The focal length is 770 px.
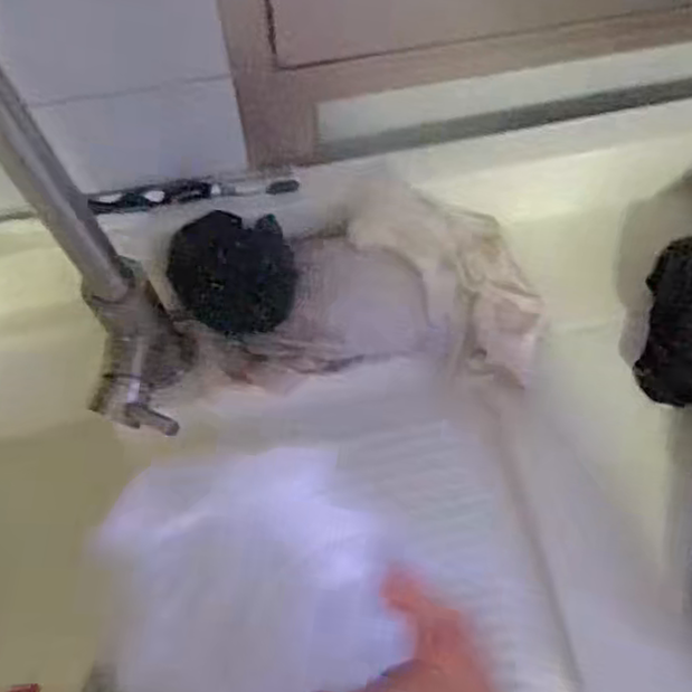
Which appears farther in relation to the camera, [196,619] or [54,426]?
[54,426]

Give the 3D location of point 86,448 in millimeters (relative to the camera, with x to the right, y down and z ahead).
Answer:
(-270, 107, 800)

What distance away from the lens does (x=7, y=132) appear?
15.39 inches

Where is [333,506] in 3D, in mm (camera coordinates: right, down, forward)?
(-6, 77, 361)

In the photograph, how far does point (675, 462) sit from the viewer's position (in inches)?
22.60

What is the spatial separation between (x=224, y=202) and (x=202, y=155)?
0.07 m

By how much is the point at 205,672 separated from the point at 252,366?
28.9 cm

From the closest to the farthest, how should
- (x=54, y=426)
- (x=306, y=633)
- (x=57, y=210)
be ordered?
(x=306, y=633)
(x=57, y=210)
(x=54, y=426)

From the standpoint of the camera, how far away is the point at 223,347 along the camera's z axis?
610 millimetres

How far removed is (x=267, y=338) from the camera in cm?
60.8

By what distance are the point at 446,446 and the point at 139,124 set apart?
352 mm

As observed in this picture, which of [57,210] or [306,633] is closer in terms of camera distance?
[306,633]

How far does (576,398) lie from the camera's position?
1.947 ft

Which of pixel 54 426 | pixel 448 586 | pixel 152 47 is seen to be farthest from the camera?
pixel 54 426

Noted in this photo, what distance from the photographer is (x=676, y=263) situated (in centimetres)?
60.8

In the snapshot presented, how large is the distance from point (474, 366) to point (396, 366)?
2.39 inches

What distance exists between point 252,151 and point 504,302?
22.9cm

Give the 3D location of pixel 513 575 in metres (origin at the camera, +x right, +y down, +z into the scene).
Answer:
(0.123, 0.169, 0.554)

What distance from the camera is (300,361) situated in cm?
60.2

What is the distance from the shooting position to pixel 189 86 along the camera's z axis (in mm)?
640

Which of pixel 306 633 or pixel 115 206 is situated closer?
pixel 306 633

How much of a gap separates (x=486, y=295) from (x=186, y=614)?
351 mm

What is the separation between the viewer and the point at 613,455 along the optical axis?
0.58 metres
